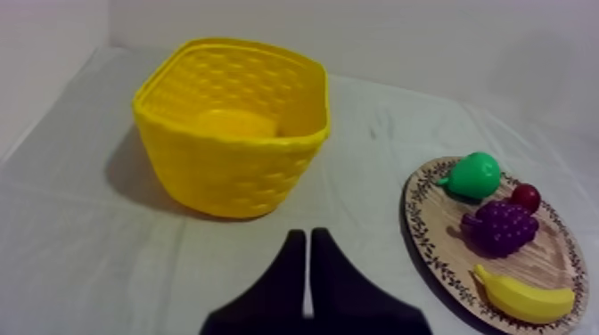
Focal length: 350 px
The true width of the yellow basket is 17.6 centimeters.
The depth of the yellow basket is 30.1 centimeters.
